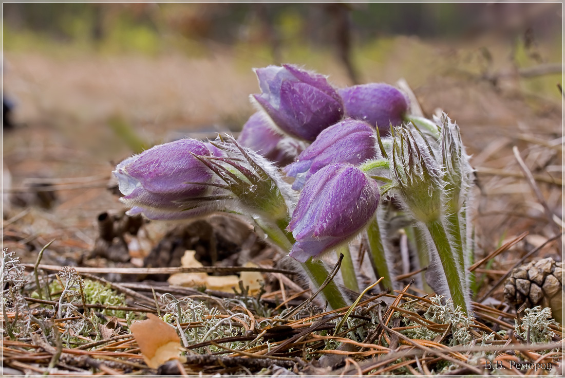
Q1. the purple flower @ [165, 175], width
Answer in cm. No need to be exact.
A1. Best guess: 3cm.

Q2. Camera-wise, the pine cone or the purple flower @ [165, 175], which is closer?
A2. The purple flower sits closer.

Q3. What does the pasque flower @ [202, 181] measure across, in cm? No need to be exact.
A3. Around 3cm, I'd say.

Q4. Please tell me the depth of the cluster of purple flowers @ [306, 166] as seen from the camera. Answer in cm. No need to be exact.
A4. Roughly 33cm from the viewpoint.

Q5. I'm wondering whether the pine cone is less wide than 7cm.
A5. yes

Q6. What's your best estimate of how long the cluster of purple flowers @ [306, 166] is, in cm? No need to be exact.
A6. My estimate is 16cm.

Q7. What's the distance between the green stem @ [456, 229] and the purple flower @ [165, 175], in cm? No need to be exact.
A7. Roughly 14cm in a straight line.

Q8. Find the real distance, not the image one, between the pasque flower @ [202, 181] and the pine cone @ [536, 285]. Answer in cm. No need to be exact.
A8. Roughly 18cm.

